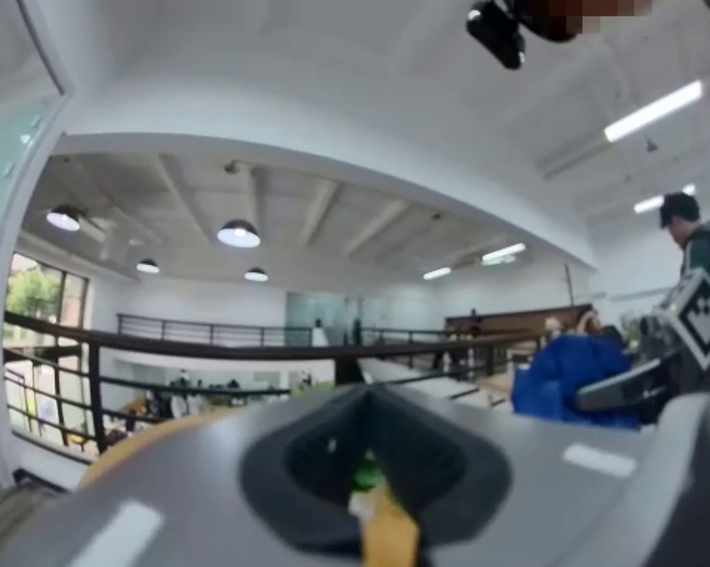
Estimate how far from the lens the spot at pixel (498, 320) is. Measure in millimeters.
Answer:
4963
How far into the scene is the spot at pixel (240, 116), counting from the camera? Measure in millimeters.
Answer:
1132
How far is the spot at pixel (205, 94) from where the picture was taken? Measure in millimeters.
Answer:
1062
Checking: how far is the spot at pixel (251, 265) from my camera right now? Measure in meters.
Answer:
5.643
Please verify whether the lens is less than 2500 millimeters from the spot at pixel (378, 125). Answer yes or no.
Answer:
yes
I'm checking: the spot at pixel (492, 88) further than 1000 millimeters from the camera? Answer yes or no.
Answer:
yes
